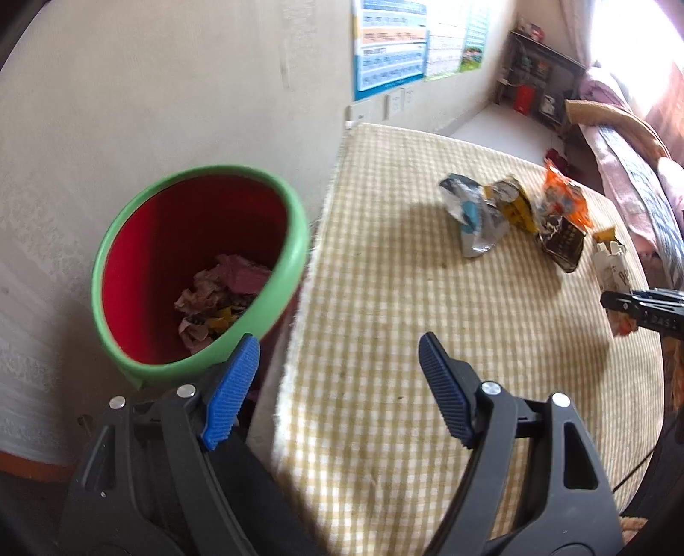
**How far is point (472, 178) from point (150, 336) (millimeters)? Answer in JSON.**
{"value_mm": 455}

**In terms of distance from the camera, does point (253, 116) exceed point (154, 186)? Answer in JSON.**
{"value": true}

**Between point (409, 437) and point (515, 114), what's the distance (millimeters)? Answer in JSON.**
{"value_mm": 2383}

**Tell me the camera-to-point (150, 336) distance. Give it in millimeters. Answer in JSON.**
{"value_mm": 260}

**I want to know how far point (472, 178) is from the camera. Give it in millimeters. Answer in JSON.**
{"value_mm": 295}

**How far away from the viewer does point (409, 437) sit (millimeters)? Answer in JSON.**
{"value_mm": 150}

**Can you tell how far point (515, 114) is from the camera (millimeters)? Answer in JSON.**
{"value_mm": 1520}

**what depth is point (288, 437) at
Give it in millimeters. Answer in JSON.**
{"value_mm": 141}

